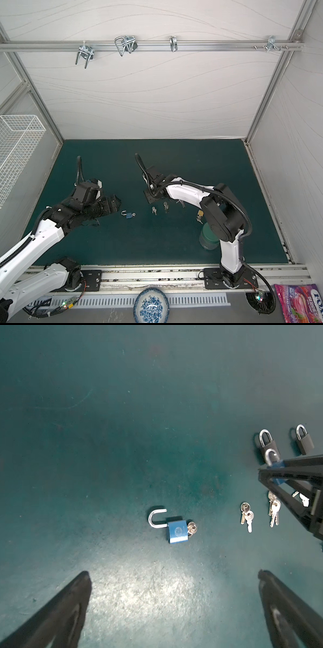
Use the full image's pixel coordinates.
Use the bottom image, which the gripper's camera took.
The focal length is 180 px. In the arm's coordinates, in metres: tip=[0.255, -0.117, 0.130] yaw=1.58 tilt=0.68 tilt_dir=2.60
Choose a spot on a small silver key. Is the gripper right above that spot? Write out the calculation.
Small silver key: at (192, 527)
Spot straight below the gripper: (128, 538)
Gap right in the image ≈ 0.080 m
Gap up in the image ≈ 0.007 m
Image right, in the arm's axes = (cos(yaw), sin(yaw)) = (cos(1.58), sin(1.58)) = (-0.009, 1.000)
Image up, in the arm's axes = (-sin(yaw), cos(yaw)) = (-1.000, -0.009)
Move = gap right × image right + gap up × image up = 0.080 × (-0.009, 1.000) + 0.007 × (-1.000, -0.009) = (-0.008, 0.080) m
New position = tip + move = (0.255, -0.117) + (-0.008, 0.080) = (0.247, -0.037) m
Distance to move = √((-0.008)² + 0.080²) = 0.080 m
Lined up (within 0.02 m)? 0.080 ≥ 0.02, so no
